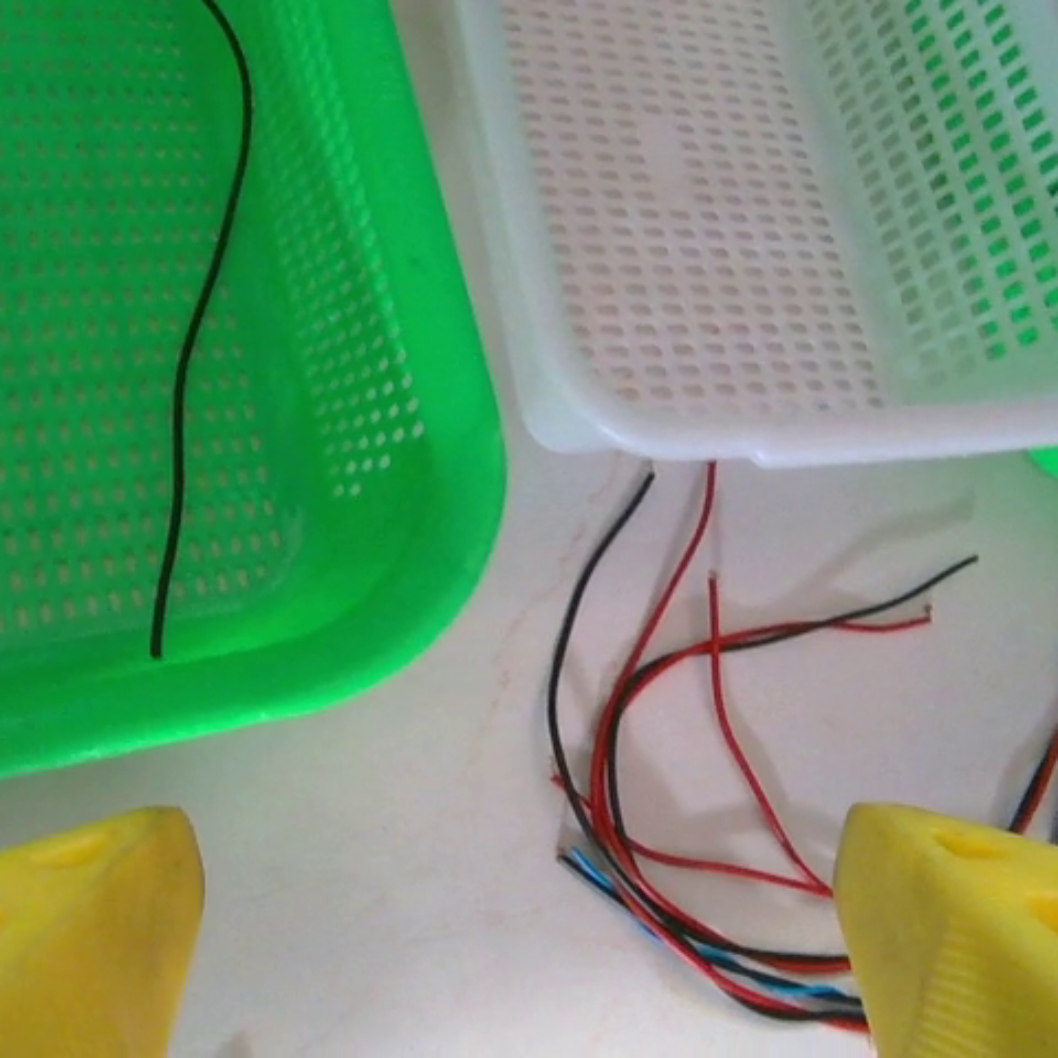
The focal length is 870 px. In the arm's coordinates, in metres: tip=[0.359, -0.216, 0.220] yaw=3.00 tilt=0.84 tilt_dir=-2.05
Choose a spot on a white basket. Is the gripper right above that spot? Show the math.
White basket: pixel (799, 232)
Going straight down, the gripper lands at: (301, 837)
Gap right in the image ~ 0.211 m
Gap up in the image ~ 0.266 m
Image right, in the arm's axes = (cos(yaw), sin(yaw)) = (cos(3.00), sin(3.00)) = (-0.990, 0.141)
Image up, in the arm's axes = (-sin(yaw), cos(yaw)) = (-0.141, -0.990)
Move = gap right * image right + gap up * image up = 0.211 * (-0.990, 0.141) + 0.266 * (-0.141, -0.990) = (-0.246, -0.234) m
Target = tip + move = (0.359, -0.216) + (-0.246, -0.234) = (0.113, -0.450) m
Distance to move = sqrt((-0.246)**2 + (-0.234)**2) = 0.340 m
Lined up (within 0.02 m)? 0.340 >= 0.02, so no
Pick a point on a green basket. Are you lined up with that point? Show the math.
Green basket: pixel (14, 164)
Going straight down, the gripper lands at: (301, 837)
Gap right in the image ~ -0.115 m
Gap up in the image ~ 0.222 m
Image right, in the arm's axes = (cos(yaw), sin(yaw)) = (cos(3.00), sin(3.00)) = (-0.990, 0.141)
Image up, in the arm's axes = (-sin(yaw), cos(yaw)) = (-0.141, -0.990)
Move = gap right * image right + gap up * image up = -0.115 * (-0.990, 0.141) + 0.222 * (-0.141, -0.990) = (0.083, -0.236) m
Target = tip + move = (0.359, -0.216) + (0.083, -0.236) = (0.442, -0.452) m
Distance to move = sqrt(0.083**2 + (-0.236)**2) = 0.250 m
Lined up (within 0.02 m)? 0.250 >= 0.02, so no
